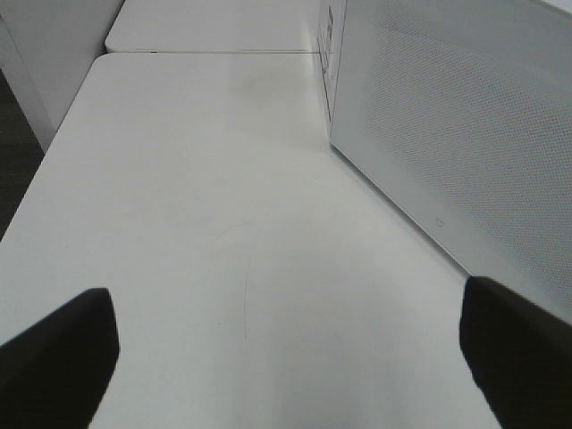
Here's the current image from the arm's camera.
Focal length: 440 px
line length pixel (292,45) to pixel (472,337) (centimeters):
67
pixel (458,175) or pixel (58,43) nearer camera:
pixel (458,175)
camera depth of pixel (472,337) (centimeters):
11
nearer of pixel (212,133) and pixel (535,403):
pixel (535,403)
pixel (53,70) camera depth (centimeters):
55
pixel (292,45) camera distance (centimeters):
72
